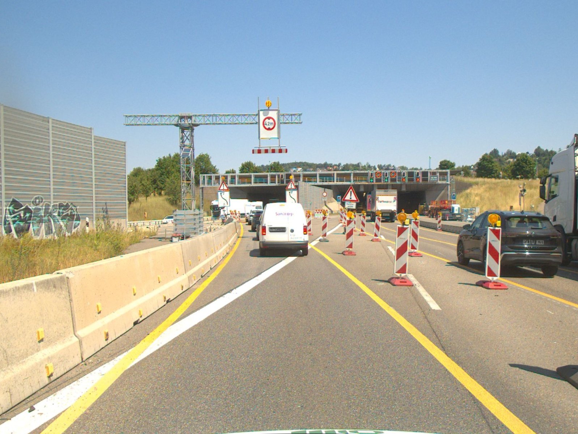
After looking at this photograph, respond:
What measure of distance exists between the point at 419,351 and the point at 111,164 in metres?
32.0

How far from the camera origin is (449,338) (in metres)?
7.28

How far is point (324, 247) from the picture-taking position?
82.8 ft

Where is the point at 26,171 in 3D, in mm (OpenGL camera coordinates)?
(-12242, 2033, -27616)

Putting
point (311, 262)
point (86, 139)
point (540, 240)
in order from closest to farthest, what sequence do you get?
point (540, 240)
point (311, 262)
point (86, 139)

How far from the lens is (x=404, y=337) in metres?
7.29

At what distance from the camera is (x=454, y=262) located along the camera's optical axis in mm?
18562

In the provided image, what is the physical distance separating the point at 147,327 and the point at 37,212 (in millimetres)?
23052

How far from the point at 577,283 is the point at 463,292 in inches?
140

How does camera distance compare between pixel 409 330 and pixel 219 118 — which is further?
pixel 219 118

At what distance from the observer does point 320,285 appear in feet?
40.3

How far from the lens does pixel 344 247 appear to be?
82.6ft

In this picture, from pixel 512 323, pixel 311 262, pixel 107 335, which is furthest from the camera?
pixel 311 262

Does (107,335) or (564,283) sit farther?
(564,283)

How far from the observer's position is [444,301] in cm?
1021

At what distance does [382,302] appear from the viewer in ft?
33.1

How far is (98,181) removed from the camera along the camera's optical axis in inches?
1352

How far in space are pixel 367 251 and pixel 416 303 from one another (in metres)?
12.6

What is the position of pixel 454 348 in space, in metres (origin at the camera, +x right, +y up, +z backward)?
(1.92, -1.45, -6.69)

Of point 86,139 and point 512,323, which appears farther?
point 86,139

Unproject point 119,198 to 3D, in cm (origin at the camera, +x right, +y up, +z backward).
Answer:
(-1057, 110, -3683)

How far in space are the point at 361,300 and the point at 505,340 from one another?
3590 millimetres

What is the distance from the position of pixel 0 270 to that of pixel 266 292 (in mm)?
6411
